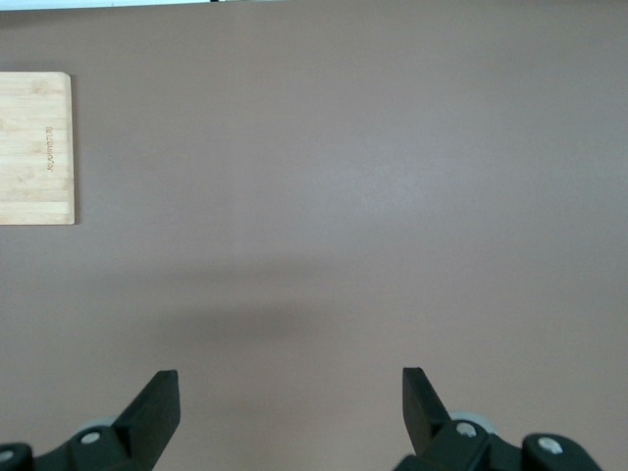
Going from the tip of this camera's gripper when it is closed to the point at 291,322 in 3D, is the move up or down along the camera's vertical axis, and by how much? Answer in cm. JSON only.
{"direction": "down", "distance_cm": 7.8}

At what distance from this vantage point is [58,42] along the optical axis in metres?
0.600

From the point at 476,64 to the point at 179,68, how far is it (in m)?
0.469

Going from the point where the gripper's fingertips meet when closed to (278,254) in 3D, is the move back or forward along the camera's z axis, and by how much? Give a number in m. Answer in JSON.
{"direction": "forward", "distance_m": 0.446}

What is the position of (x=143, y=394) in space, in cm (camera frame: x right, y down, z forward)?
(-6.8, 6.2, 14.9)

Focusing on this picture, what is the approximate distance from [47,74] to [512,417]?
0.926 m

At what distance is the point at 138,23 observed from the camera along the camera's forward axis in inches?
23.49

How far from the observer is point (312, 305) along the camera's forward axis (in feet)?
2.013

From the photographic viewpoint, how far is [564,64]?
23.12 inches

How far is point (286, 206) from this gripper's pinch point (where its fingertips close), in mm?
457

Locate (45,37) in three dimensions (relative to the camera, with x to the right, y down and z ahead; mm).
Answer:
(-431, -318, 600)

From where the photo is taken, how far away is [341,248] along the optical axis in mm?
608

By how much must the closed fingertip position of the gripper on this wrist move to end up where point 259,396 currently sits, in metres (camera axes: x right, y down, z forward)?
(-0.083, 0.203, 0.458)

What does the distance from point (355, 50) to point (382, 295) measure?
1.279 ft

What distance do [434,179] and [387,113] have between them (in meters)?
0.128

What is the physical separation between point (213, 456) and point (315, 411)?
18.8cm

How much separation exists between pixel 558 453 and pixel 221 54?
644 mm

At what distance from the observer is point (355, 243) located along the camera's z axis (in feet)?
1.993

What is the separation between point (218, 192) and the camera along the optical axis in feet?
1.992

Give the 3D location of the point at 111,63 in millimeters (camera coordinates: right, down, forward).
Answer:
(-327, -277, 600)

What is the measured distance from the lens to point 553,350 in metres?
0.610

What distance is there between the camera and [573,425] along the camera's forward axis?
0.614 m
